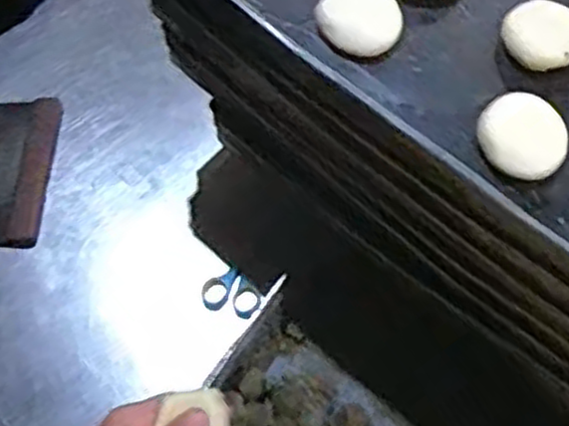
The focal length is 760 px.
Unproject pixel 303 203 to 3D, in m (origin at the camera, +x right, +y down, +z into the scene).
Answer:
(0.019, -0.009, 0.764)

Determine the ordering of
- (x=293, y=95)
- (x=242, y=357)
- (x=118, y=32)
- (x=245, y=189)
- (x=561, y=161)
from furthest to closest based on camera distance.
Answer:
1. (x=118, y=32)
2. (x=245, y=189)
3. (x=242, y=357)
4. (x=293, y=95)
5. (x=561, y=161)

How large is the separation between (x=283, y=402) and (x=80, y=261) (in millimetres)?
276

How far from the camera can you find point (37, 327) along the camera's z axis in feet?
2.683

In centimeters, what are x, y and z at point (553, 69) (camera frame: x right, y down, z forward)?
(22.1, -11.9, 62.0)

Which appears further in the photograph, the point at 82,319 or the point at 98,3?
the point at 98,3

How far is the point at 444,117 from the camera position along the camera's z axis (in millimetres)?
614

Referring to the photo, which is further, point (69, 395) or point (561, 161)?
point (69, 395)

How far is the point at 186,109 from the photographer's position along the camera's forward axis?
93.1cm

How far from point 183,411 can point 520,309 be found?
11.45 inches

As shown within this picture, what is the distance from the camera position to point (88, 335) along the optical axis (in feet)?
2.652

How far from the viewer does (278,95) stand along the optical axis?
672 mm

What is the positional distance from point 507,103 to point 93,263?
0.485 m

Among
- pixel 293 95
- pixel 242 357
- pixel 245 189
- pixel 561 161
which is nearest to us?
pixel 561 161

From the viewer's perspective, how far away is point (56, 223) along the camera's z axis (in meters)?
0.872

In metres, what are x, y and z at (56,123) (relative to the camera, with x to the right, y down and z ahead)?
(-0.277, -0.109, 0.942)

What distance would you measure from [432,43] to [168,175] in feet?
1.251

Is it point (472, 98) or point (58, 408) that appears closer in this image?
point (472, 98)

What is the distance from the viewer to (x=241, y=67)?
27.60 inches

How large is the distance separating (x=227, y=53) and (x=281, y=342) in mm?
297

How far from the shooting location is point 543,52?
0.620 metres

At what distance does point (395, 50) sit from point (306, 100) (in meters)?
0.086

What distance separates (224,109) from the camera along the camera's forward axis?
0.752 metres
